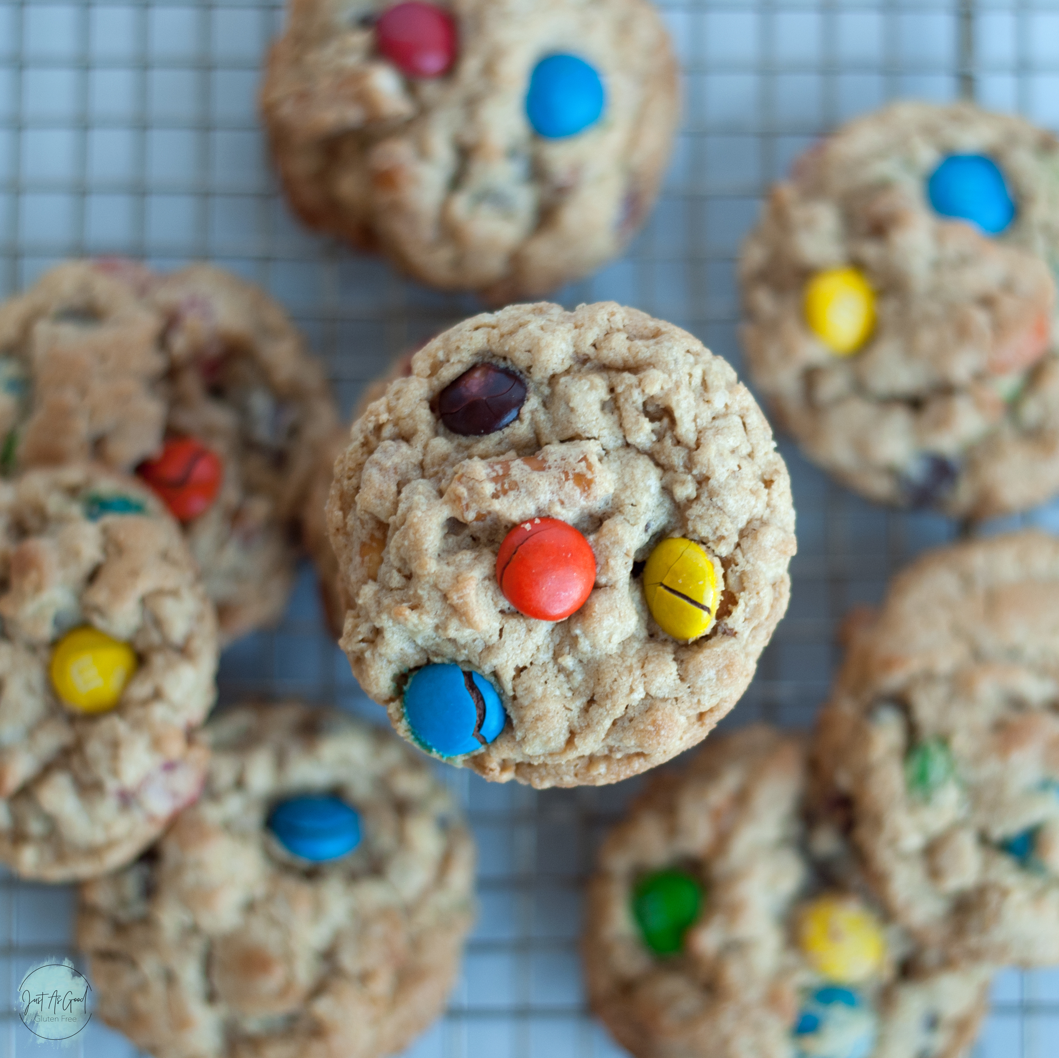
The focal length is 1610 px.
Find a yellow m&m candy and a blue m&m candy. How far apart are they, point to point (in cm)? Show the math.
Yellow m&m candy: at (681, 588), depth ≈ 20.5 cm
Blue m&m candy: at (452, 710), depth ≈ 20.7 cm
Offset in the image plane ≈ 3.3 cm
Depth offset = 20.7 - 20.5 = 0.2 cm
Distance = sqrt(offset in the image plane^2 + depth offset^2) = sqrt(3.3^2 + 0.2^2) = 3.3 cm
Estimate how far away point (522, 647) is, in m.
0.209
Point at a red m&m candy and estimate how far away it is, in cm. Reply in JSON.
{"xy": [545, 569], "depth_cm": 20.0}
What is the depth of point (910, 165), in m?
0.294
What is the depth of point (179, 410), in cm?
28.0
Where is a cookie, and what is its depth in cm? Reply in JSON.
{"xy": [498, 540], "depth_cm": 20.8}
